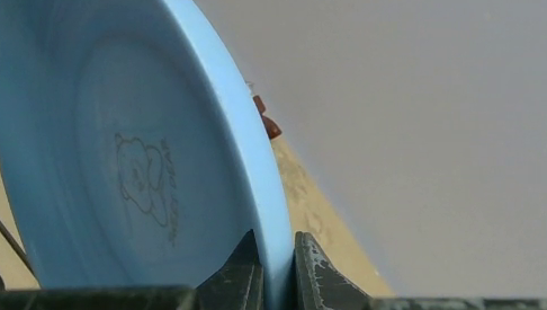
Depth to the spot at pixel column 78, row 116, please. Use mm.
About 201 mm from the camera.
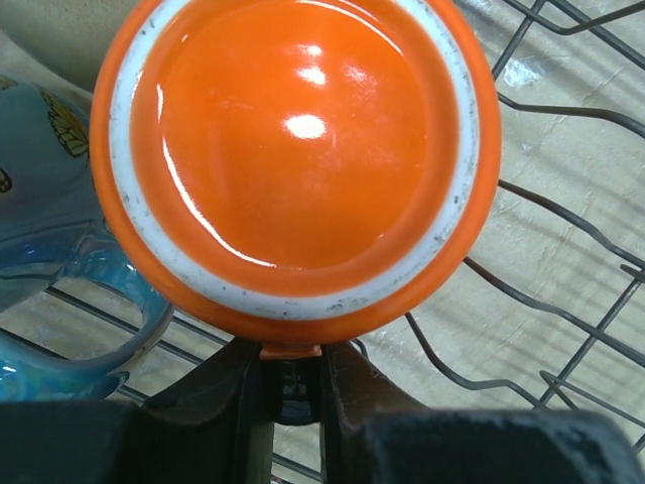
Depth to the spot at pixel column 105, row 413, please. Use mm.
About 33 mm from the camera.
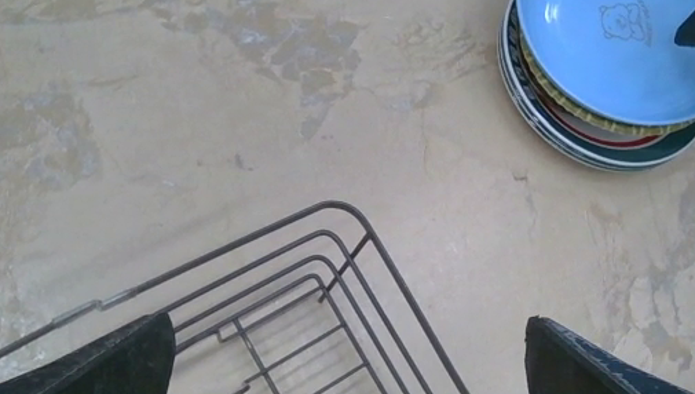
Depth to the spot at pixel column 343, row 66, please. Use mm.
About 496 mm from the camera.
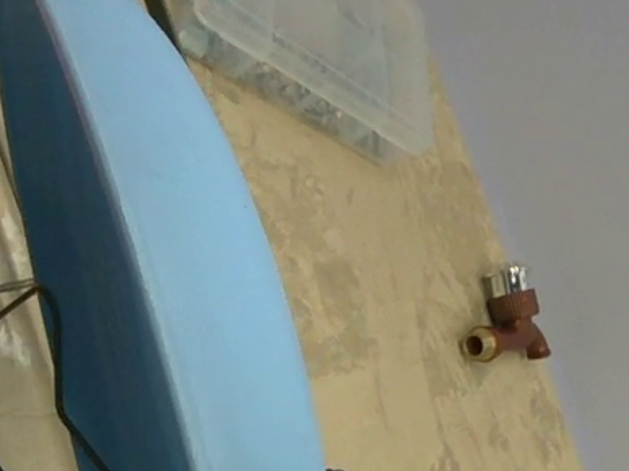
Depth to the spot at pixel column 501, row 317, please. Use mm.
About 571 mm from the camera.
